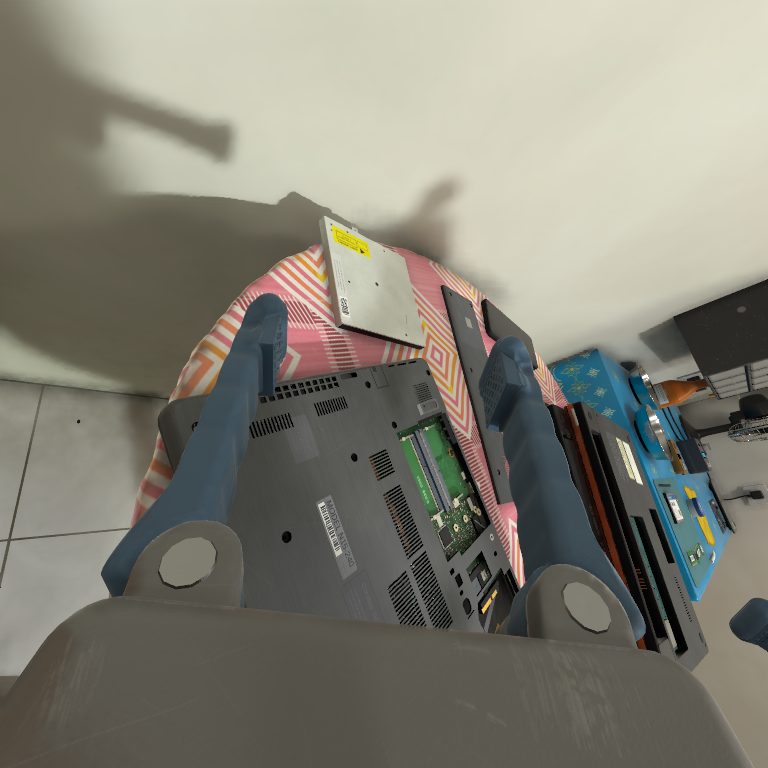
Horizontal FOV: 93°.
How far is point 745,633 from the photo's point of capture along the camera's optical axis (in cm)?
25.2

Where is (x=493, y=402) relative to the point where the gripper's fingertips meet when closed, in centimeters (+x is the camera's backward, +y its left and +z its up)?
(2.4, -4.4, -2.6)

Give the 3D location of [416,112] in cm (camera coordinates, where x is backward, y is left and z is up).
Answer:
(-35.1, -3.2, 26.5)

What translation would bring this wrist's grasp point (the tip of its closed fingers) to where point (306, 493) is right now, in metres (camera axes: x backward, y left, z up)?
(-0.051, 0.051, -0.088)

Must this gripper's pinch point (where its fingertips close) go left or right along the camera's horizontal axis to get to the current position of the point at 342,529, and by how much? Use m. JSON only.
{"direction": "left", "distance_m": 0.029}

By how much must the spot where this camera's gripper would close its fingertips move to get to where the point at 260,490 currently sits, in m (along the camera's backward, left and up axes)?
(-0.032, 0.074, -0.080)

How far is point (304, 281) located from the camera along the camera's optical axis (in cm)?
33.1

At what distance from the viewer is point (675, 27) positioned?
31.5 centimetres

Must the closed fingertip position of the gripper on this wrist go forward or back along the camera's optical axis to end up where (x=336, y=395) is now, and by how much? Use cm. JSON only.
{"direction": "forward", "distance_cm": 9.9}

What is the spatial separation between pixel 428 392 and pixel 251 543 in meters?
0.221

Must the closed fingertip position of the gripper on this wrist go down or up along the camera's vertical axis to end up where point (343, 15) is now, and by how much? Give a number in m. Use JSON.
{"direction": "up", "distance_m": 0.266}

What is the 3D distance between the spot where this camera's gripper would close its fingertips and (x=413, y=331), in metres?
0.242

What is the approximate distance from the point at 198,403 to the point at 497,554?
0.986 ft

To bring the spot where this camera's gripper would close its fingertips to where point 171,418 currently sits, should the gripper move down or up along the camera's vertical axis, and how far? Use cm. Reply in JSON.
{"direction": "down", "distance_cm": 3.7}

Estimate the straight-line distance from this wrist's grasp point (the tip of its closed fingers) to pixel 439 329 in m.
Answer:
0.314

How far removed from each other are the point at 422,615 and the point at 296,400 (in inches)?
6.96

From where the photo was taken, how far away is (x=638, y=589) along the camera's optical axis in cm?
41.8

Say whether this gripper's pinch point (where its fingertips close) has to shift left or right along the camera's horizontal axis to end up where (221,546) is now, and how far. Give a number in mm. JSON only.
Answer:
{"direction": "left", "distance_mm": 33}

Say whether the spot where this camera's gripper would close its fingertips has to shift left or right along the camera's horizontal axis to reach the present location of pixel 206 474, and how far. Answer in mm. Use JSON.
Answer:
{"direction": "left", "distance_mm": 44}

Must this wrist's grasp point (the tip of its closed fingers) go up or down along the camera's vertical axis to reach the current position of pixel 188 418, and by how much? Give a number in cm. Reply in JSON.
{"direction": "down", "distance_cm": 3.7}
